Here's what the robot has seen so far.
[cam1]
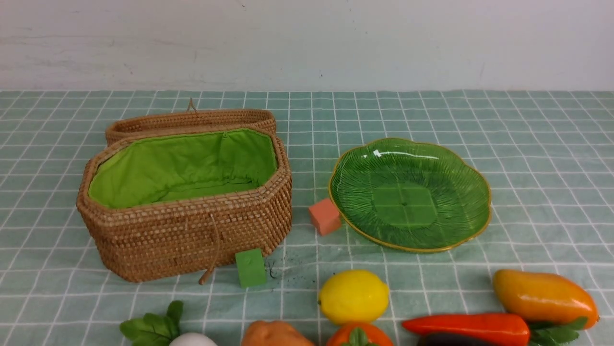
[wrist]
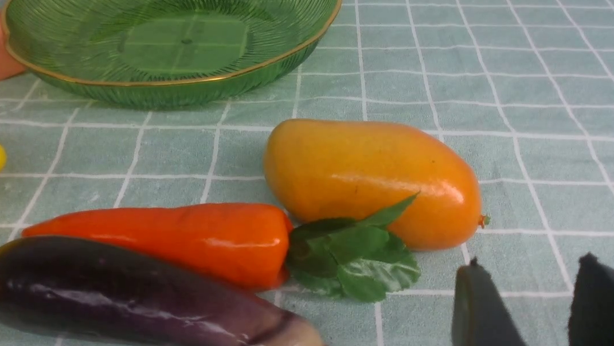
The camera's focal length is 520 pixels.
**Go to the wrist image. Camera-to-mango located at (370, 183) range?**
approx. 0.249m

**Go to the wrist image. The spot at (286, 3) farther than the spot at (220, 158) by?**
approx. 0.133m

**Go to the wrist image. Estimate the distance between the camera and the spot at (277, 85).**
approx. 0.390m

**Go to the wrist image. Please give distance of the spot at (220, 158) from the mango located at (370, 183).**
approx. 0.119m

